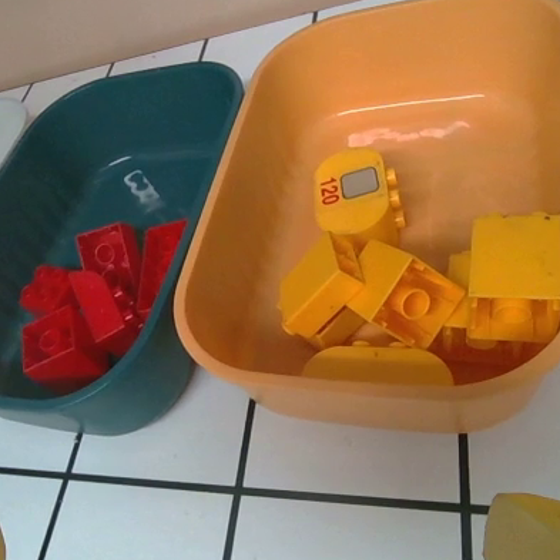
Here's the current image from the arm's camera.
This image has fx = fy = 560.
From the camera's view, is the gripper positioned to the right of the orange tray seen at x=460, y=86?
No

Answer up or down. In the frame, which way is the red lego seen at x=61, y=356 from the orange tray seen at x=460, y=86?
down

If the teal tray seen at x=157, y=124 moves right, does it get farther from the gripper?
No

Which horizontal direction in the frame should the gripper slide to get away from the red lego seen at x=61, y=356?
right

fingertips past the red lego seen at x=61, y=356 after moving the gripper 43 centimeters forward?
Yes

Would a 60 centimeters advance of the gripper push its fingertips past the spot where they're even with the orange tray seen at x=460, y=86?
Yes

